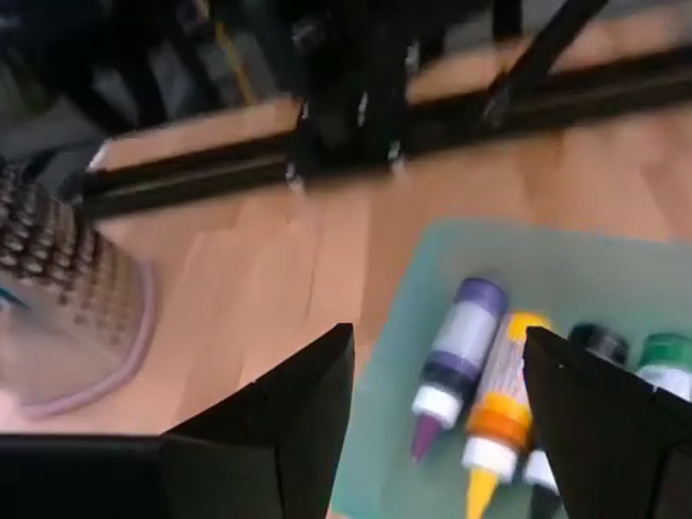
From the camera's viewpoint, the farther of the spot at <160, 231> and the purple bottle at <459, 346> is the spot at <160, 231>.
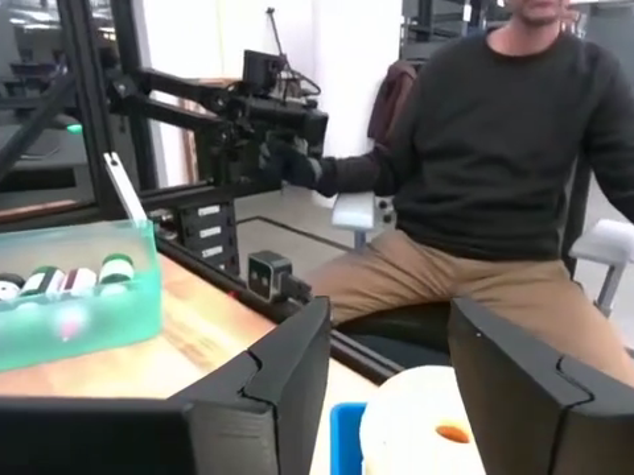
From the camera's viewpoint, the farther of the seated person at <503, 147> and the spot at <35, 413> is the seated person at <503, 147>.
